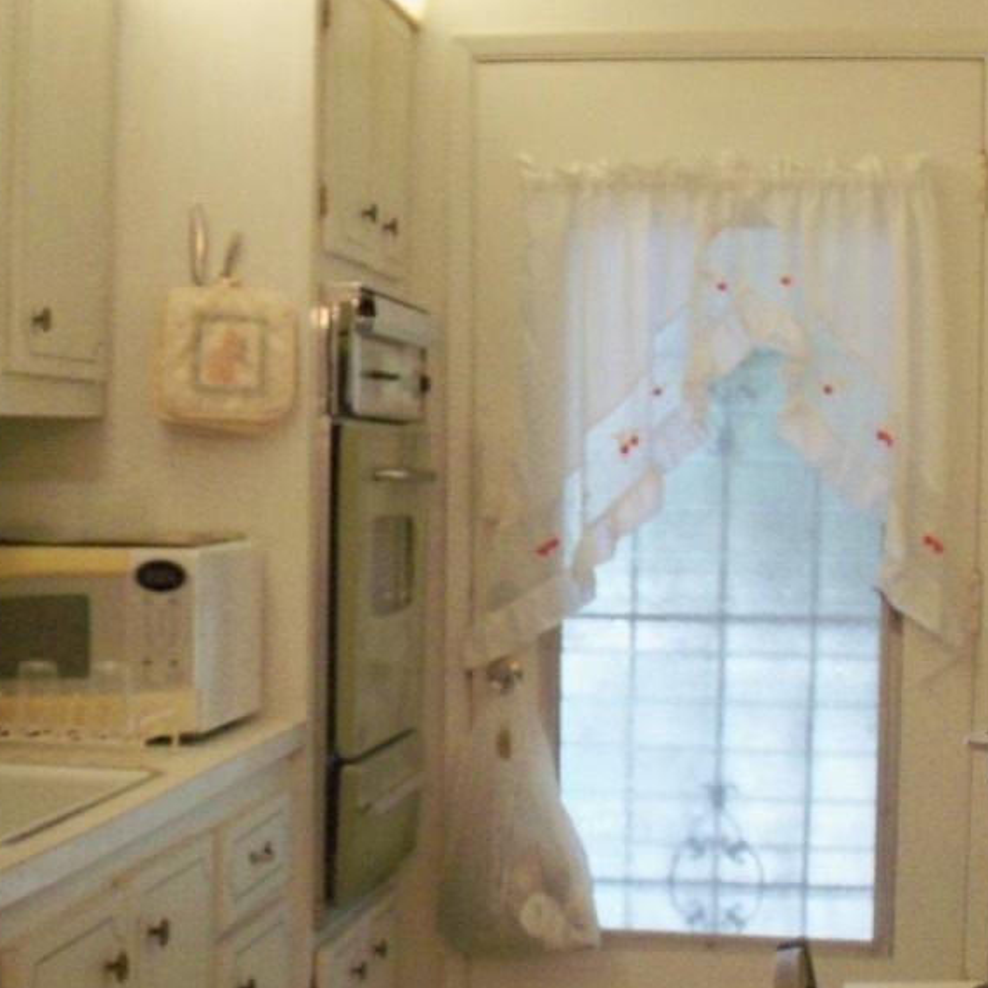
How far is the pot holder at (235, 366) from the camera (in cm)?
343.3
